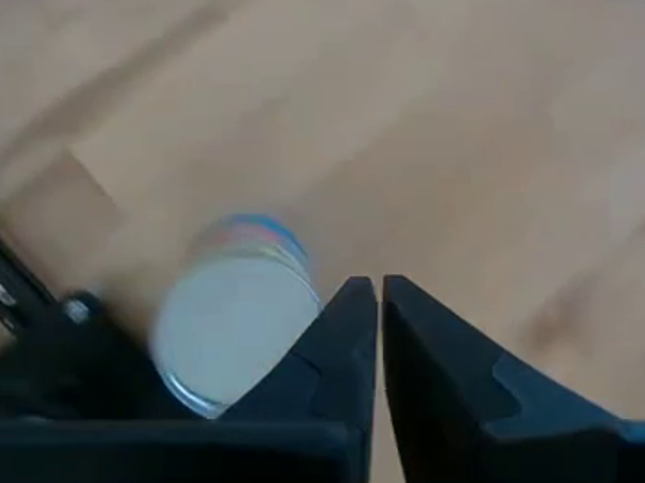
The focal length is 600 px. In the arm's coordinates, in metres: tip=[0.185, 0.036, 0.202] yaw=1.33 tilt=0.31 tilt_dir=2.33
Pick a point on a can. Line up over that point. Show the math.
Can: pixel (242, 304)
Going straight down, the gripper lands at: (266, 199)
Error right in the image ≈ -0.018 m
Error up in the image ≈ -0.031 m
Image right, in the arm's axes = (cos(yaw), sin(yaw)) = (cos(1.33), sin(1.33)) = (0.238, 0.971)
Image up, in the arm's axes = (-sin(yaw), cos(yaw)) = (-0.971, 0.238)
Move = error right · image right + error up · image up = -0.018 · (0.238, 0.971) + (-0.031) · (-0.971, 0.238) = (0.026, -0.025) m
New position = tip + move = (0.185, 0.036) + (0.026, -0.025) = (0.211, 0.011) m
Distance to move = √(0.026² + (-0.025)²) = 0.036 m
Lined up to begin with (within 0.02 m)? 0.036 ≥ 0.02, so no
